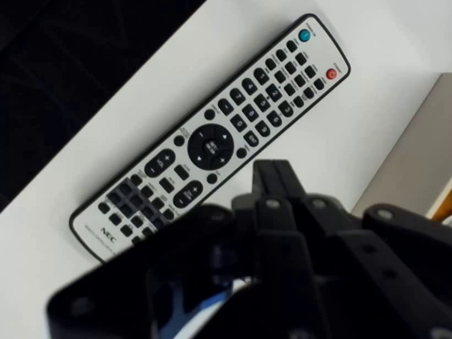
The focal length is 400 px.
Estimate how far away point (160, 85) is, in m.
0.261
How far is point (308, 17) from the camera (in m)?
0.253
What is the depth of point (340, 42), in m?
0.280
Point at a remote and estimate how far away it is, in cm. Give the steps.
Location: (227, 114)
Opposite edges: (88, 250), (334, 39)
Span in pixels = sqrt((334 - 88)^2 + (250 - 39)^2) = 324 px
Actual span ≈ 20.5 cm
Depth = focal length * actual span / span in pixels = 400 * 20.5 / 324 = 25.3 cm
